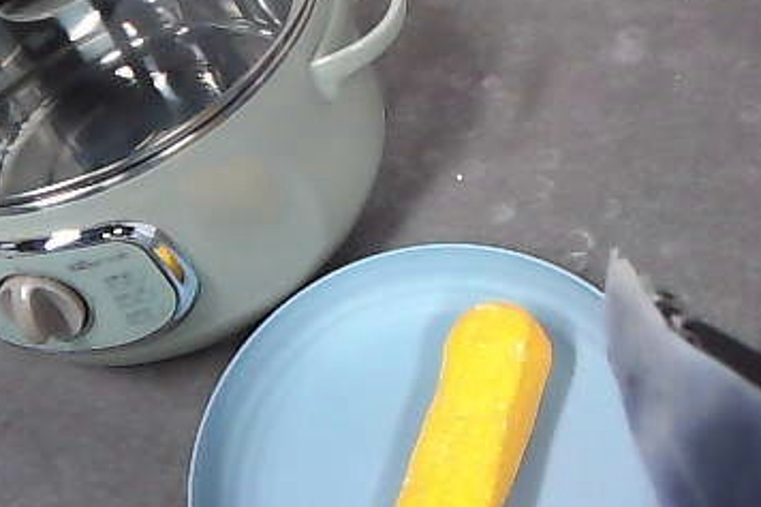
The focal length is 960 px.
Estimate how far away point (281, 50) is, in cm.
40.3
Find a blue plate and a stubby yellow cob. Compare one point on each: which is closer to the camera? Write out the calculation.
Blue plate: at (317, 405), depth ~ 42.9 cm
Stubby yellow cob: at (499, 351), depth ~ 38.0 cm
Depths: 38.0 < 42.9
Answer: stubby yellow cob
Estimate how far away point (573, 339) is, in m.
0.410
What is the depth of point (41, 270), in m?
0.395
